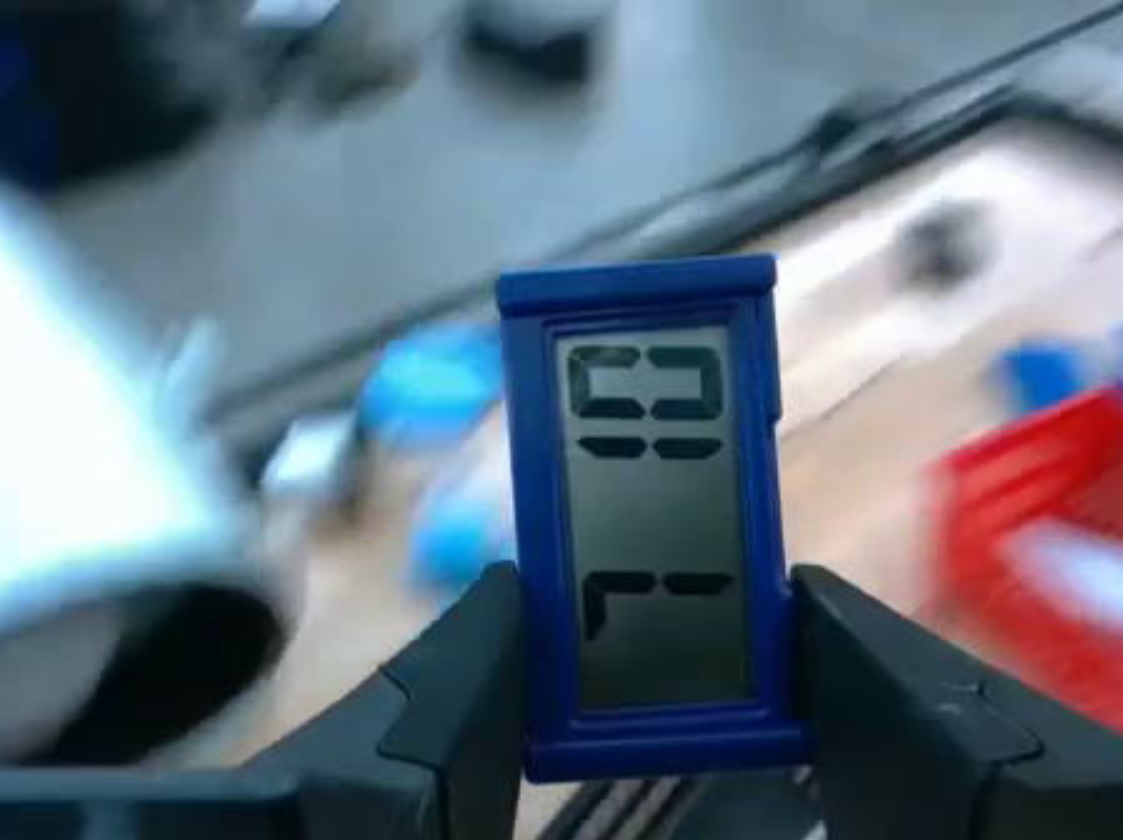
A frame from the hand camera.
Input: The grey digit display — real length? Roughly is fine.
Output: 44 millimeters
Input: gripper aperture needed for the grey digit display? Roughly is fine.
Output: 20 millimeters
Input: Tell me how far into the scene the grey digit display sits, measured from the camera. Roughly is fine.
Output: 97 millimeters
